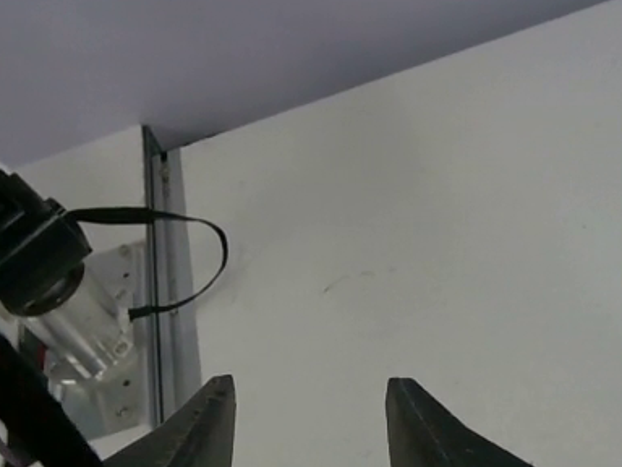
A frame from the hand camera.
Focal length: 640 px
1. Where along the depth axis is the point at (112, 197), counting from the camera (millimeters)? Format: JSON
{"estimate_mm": 666}
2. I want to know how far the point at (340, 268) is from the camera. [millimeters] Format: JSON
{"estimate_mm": 532}
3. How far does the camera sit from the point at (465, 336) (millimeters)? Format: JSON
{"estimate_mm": 456}
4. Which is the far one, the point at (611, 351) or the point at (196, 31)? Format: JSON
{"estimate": "point at (196, 31)"}
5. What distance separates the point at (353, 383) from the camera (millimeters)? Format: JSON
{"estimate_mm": 453}
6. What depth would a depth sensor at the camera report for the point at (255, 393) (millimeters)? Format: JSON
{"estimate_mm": 469}
